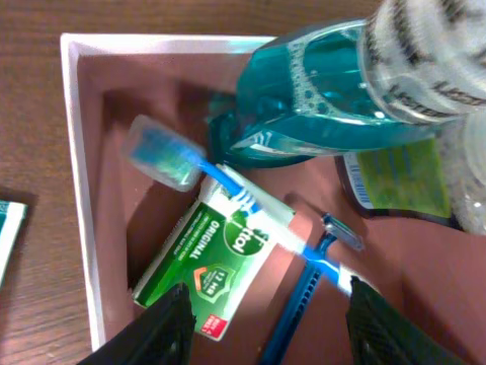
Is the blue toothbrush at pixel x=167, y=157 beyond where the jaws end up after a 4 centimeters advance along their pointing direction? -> Yes
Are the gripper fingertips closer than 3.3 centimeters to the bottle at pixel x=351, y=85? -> No
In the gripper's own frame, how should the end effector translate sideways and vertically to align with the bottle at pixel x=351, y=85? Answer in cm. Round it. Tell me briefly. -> Shift 2 centimeters to the right and 6 centimeters up.
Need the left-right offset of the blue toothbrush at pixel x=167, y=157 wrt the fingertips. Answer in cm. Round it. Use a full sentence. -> The left/right gap between the gripper fingers and the blue toothbrush at pixel x=167, y=157 measures 5 centimeters to the left.
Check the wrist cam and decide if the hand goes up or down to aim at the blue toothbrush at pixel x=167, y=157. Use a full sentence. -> In this camera frame, the fingers aim at the blue toothbrush at pixel x=167, y=157 once they move up.
